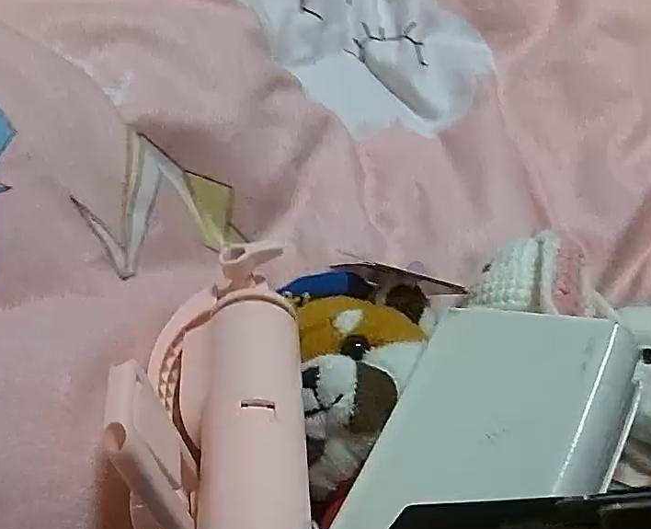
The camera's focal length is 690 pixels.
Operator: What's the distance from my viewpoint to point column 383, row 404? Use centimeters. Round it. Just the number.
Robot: 20
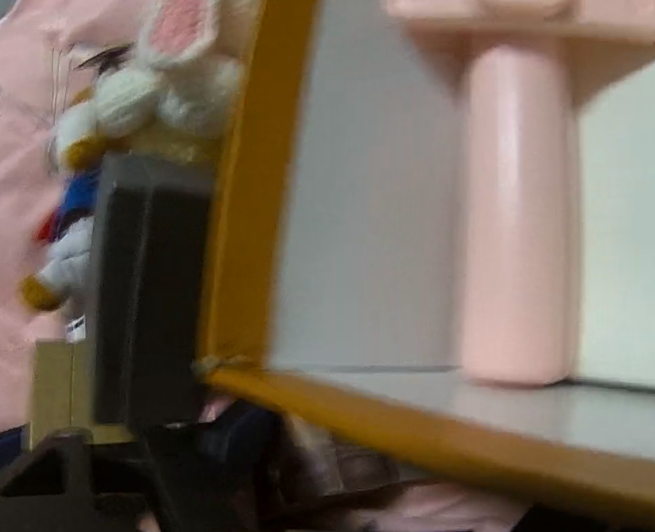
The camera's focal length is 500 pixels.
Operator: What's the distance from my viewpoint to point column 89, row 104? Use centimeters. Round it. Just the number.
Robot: 21
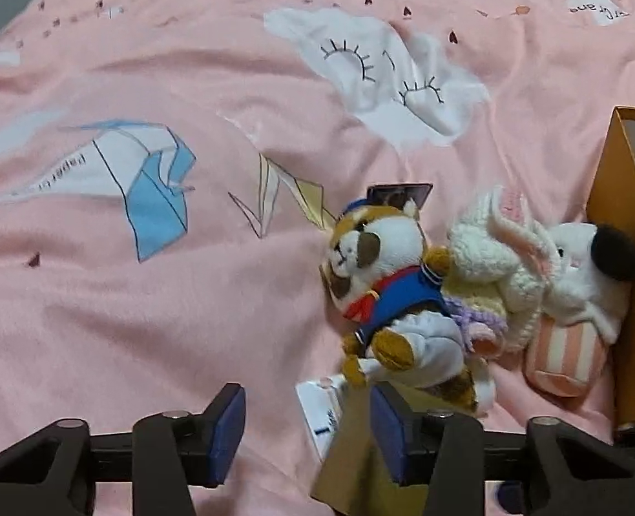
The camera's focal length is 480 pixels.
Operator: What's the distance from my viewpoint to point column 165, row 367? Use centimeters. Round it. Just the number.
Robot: 20
